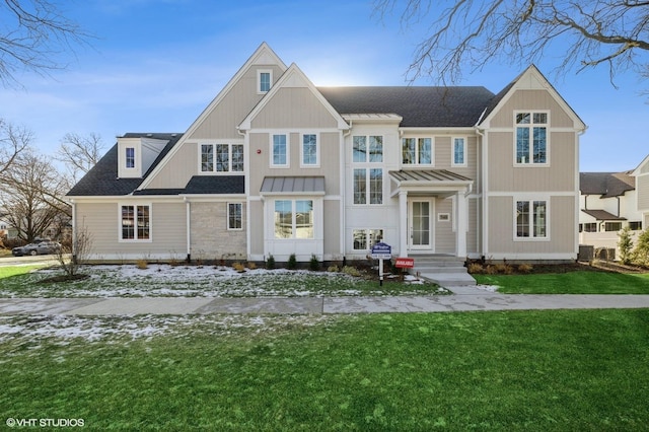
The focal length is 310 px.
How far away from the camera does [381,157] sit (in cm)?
1498

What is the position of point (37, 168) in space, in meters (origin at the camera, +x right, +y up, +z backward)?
(-32.09, 5.26, -34.84)

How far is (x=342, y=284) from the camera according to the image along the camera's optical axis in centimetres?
1052

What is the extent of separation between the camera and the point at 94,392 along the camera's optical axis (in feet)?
11.9

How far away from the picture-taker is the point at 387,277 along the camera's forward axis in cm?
1167

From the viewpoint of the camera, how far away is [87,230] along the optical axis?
16.2 metres

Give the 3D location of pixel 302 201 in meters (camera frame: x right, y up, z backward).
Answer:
(-0.99, 0.67, -14.21)

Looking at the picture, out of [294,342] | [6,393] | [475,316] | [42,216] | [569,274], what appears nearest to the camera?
[6,393]

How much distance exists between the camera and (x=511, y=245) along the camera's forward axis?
48.3 feet

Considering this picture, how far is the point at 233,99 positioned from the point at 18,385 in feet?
49.3

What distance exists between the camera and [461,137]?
15.5m

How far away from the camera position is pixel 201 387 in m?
3.73

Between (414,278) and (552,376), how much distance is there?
754 cm

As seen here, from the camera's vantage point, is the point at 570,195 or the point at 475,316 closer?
the point at 475,316

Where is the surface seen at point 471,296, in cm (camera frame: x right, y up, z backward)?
(414, -228, -882)

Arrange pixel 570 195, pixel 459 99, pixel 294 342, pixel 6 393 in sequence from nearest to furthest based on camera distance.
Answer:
pixel 6 393, pixel 294 342, pixel 570 195, pixel 459 99

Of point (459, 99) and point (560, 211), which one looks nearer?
point (560, 211)

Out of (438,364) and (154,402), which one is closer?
(154,402)

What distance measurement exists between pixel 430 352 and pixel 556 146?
47.8ft

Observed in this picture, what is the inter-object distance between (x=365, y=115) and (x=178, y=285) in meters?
10.7

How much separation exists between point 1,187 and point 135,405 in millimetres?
40120

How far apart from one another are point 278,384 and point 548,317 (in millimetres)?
5777

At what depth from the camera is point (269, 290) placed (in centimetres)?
959
